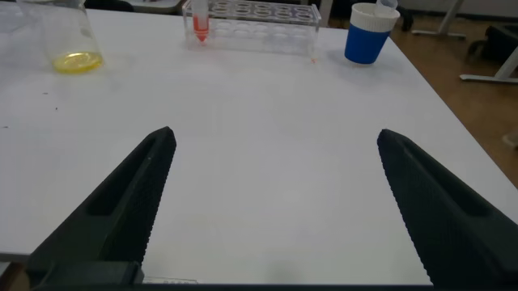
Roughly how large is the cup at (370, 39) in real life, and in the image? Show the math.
True size ≈ 8.5 cm
Edges: (367, 64), (375, 15)
Size in pixels = √((375 - 367)² + (64 - 15)²) = 50 px
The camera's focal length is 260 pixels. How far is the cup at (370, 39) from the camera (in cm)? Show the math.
Depth = focal length · true size / size in pixels = 260 · 8.5 / 50 = 44.2 cm
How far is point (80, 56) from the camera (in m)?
0.398
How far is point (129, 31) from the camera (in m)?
0.539
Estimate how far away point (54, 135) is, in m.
0.310
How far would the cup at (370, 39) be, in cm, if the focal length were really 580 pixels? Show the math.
Depth = focal length · true size / size in pixels = 580 · 8.5 / 50 = 98.6 cm
